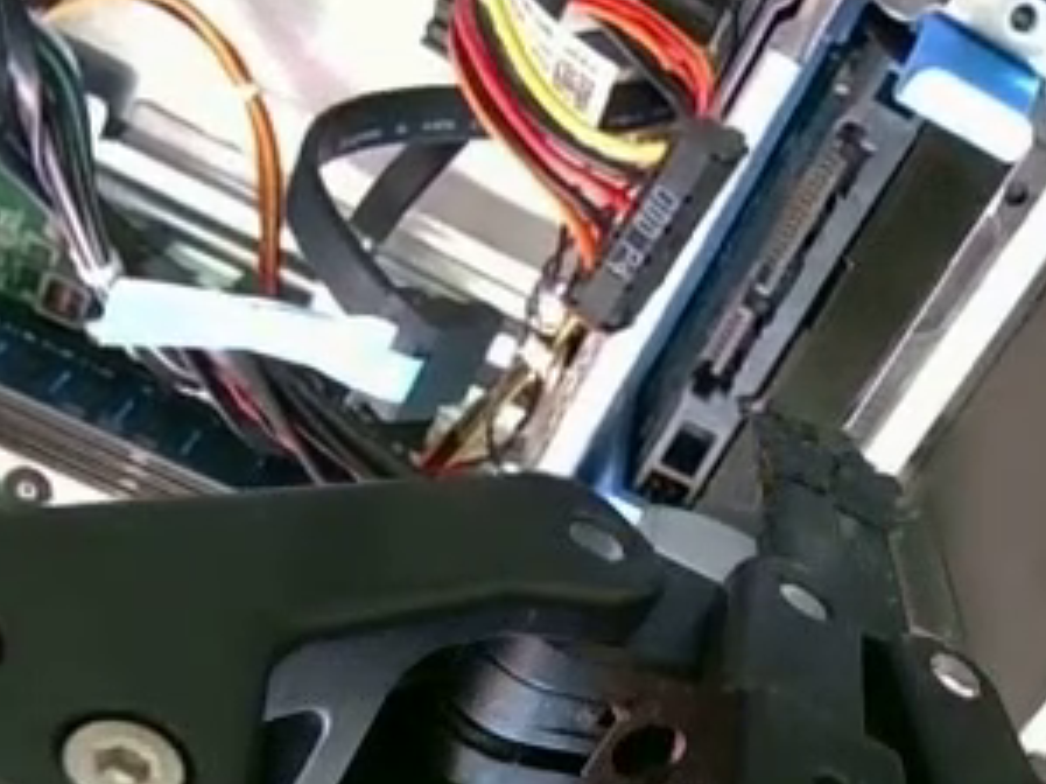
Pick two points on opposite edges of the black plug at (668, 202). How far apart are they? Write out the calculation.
Physical size ≈ 2.5 cm
Opposite edges: (589, 327), (719, 123)
Size in the image = √((719 − 589)² + (327 − 123)²) = 242 px
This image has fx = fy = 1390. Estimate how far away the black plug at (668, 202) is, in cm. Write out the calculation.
Distance = focal length × physical size / size in the image = 1390 × 2.5 / 242 = 14.4 cm
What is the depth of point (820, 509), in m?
0.144
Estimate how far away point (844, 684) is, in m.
0.111
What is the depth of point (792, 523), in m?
0.139
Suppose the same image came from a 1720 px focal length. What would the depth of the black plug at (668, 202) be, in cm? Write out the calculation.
Distance = focal length × physical size / size in the image = 1720 × 2.5 / 242 = 17.8 cm
